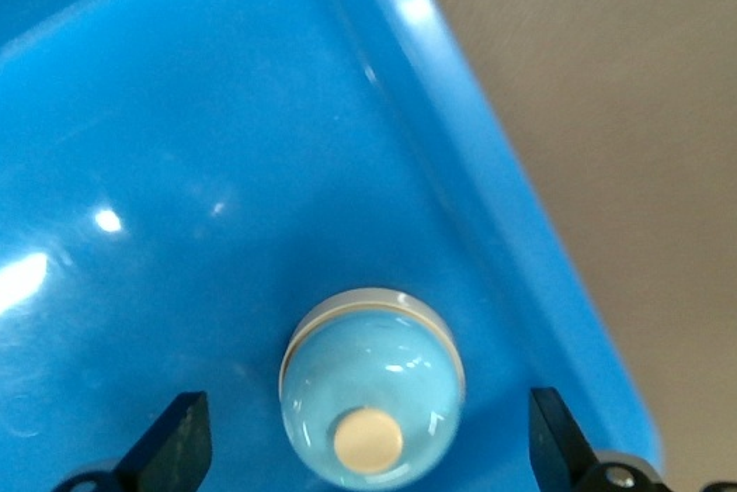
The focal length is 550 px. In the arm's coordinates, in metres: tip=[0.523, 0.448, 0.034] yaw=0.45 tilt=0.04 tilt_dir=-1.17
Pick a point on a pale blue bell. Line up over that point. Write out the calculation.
Pale blue bell: pixel (371, 385)
Going straight down, the gripper lands at: (368, 399)
Error right in the image ≈ 0.001 m
Error up in the image ≈ 0.006 m
Image right, in the arm's axes = (cos(yaw), sin(yaw)) = (cos(0.45), sin(0.45)) = (0.900, 0.435)
Image up, in the arm's axes = (-sin(yaw), cos(yaw)) = (-0.435, 0.900)
Move = error right × image right + error up × image up = 0.001 × (0.900, 0.435) + 0.006 × (-0.435, 0.900) = (-0.002, 0.006) m
Goal = tip + move = (0.523, 0.448) + (-0.002, 0.006) = (0.521, 0.454) m
Length of the move = √((-0.002)² + 0.006²) = 0.006 m
Lined up before moving (within 0.02 m)? 0.006 < 0.02, so yes
